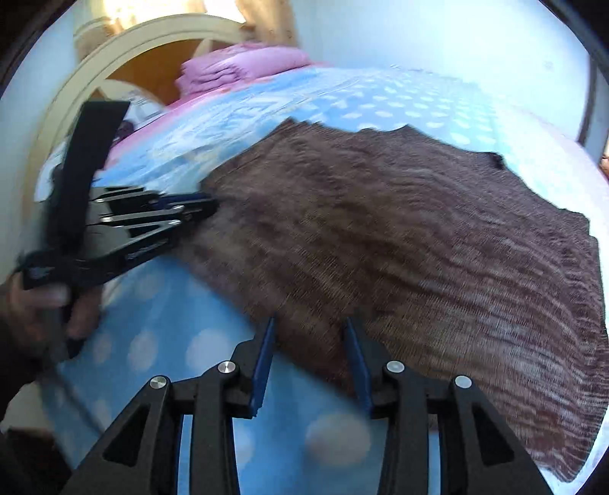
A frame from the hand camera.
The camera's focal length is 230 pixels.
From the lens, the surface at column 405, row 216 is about 6.3 inches away.
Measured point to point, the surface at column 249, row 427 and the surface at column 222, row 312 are 2.9 inches apart.
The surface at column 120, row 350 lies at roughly 5.1 inches from the camera.
